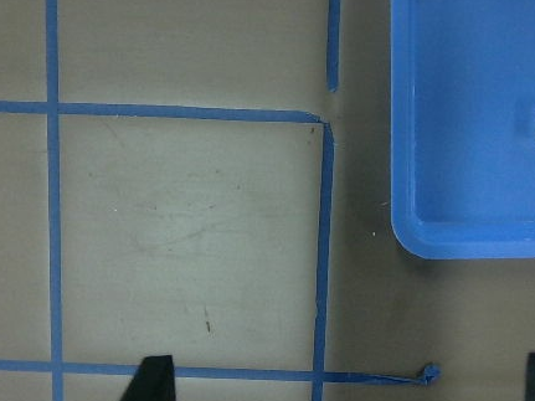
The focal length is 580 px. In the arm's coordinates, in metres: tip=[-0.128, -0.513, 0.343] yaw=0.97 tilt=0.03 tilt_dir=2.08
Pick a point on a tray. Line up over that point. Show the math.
Tray: at (513, 21)
Spot straight below the gripper: (320, 185)
Gap right in the picture: about 0.166 m
Gap up in the picture: about 0.139 m
Picture right, in the arm's axes = (cos(yaw), sin(yaw)) = (cos(0.97), sin(0.97)) = (0.565, 0.825)
Picture up, in the arm's axes = (-sin(yaw), cos(yaw)) = (-0.825, 0.565)
Move = gap right * picture right + gap up * picture up = 0.166 * (0.565, 0.825) + 0.139 * (-0.825, 0.565) = (-0.021, 0.215) m
Target = tip + move = (-0.128, -0.513) + (-0.021, 0.215) = (-0.149, -0.298) m
Distance to move = sqrt((-0.021)^2 + 0.215^2) = 0.216 m
Lined up to begin with (within 0.02 m)? 0.216 >= 0.02, so no
